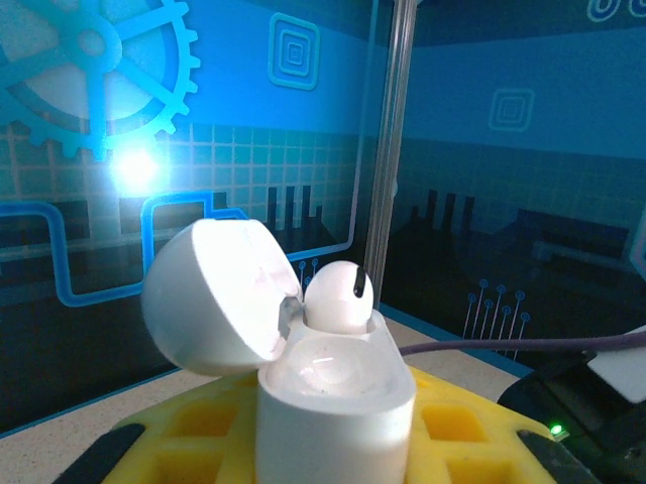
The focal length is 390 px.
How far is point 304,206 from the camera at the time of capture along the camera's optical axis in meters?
0.807

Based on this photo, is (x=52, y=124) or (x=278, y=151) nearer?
(x=52, y=124)

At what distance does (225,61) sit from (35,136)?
0.949ft

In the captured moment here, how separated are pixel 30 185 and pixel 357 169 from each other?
2.001 ft

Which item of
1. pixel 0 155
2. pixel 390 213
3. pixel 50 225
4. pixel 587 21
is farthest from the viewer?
pixel 390 213

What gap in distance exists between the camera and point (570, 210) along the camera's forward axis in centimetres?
68.4

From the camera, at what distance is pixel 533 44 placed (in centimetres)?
68.7

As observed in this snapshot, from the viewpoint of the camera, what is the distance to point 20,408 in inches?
20.74

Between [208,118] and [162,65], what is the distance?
0.099 meters

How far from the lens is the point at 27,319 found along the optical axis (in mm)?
507

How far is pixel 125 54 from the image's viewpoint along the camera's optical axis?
0.517 metres

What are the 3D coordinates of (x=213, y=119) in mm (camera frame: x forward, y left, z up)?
(624, 174, 195)

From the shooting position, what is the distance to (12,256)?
0.480 m

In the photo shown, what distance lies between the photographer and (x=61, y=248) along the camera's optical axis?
516mm

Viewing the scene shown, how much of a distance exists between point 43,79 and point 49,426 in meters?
0.443

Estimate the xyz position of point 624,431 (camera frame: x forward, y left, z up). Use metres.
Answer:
(0.178, -0.138, -0.087)

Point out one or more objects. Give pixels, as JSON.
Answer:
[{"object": "open charging case", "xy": [334, 403]}]

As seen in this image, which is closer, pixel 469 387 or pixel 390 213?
pixel 469 387
